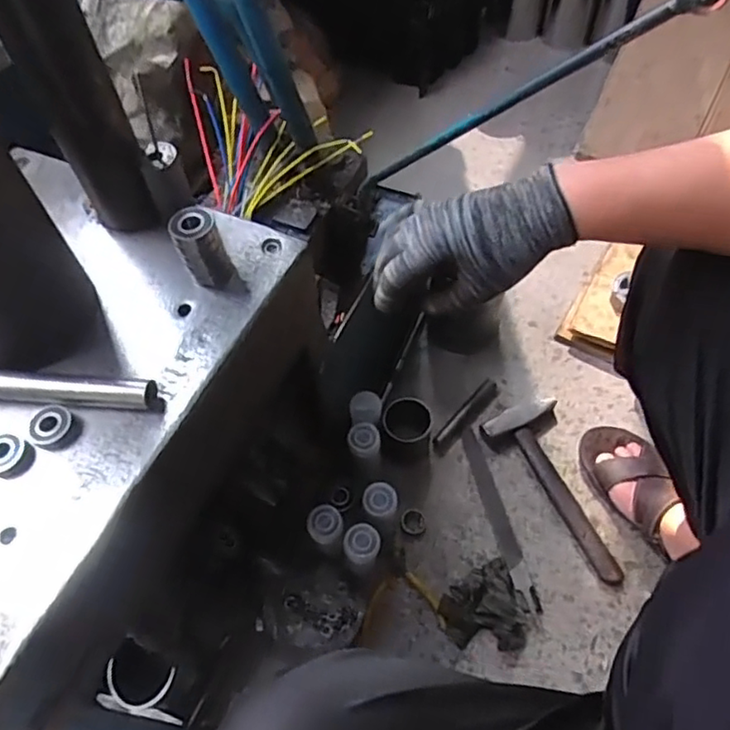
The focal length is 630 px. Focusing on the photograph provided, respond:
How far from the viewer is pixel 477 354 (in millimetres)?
1028

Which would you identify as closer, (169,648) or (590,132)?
(169,648)

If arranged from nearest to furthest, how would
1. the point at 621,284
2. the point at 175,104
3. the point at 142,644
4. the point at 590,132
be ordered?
the point at 142,644 < the point at 175,104 < the point at 621,284 < the point at 590,132

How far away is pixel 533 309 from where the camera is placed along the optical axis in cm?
108.2

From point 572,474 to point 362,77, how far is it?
1040mm

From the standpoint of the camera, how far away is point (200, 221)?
531 millimetres

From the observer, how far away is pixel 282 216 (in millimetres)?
742

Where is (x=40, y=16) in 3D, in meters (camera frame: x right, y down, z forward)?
(-0.235, -0.253, 0.456)

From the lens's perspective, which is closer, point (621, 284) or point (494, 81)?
point (621, 284)

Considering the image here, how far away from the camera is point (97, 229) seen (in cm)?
63.0

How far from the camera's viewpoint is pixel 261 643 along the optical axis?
0.81 metres

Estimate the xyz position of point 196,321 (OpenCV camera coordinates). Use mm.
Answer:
(-150, -39, 559)

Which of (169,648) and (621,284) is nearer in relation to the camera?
(169,648)

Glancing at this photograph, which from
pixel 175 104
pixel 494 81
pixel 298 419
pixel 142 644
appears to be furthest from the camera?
pixel 494 81

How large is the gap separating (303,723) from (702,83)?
129.4 centimetres

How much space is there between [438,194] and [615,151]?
0.36 meters

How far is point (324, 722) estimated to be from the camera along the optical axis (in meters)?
0.34

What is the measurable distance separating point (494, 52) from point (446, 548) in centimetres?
120.0

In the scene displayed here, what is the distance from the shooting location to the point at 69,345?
21.26 inches

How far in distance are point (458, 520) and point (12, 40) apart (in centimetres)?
75.6

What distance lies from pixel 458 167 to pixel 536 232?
89.0 centimetres

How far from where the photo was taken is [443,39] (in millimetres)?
1518

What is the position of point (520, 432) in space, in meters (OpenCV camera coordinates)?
(0.228, 0.099, 0.925)
